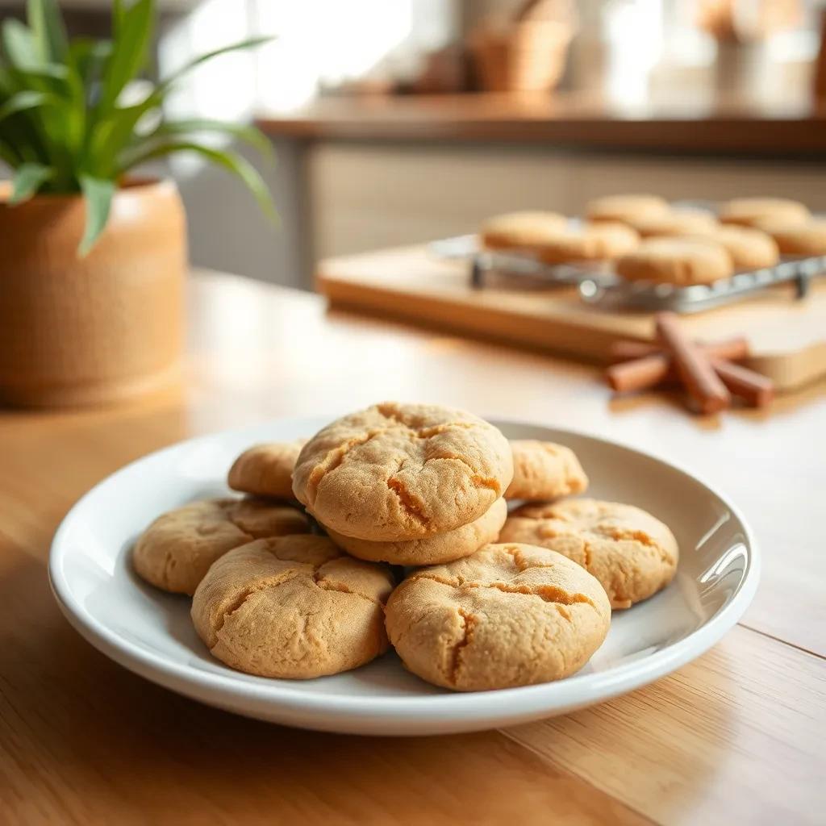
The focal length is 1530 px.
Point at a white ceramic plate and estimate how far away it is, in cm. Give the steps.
Location: (385, 682)
Endpoints: (54, 587), (748, 597)
Span in pixels = √((748 − 54)² + (597 − 587)²) = 694 px
Physical span ≈ 22.7 cm
Distance = focal length × physical span / span in pixels = 1530 × 22.7 / 694 = 50.0 cm
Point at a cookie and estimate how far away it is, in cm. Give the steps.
Location: (497, 619)
Endpoints: (388, 629), (610, 608)
Span in pixels = √((610 − 388)² + (629 − 608)²) = 223 px
Physical span ≈ 6.7 cm
Distance = focal length × physical span / span in pixels = 1530 × 6.7 / 223 = 46.0 cm
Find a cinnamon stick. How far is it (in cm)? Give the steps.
Location: (658, 363)
Endpoints: (606, 373), (748, 344)
Span in pixels = √((748 − 606)² + (373 − 344)²) = 145 px
Physical span ≈ 7.8 cm
Distance = focal length × physical span / span in pixels = 1530 × 7.8 / 145 = 82.3 cm
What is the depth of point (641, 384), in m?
0.818
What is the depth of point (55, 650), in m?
0.523
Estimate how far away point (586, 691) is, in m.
0.430
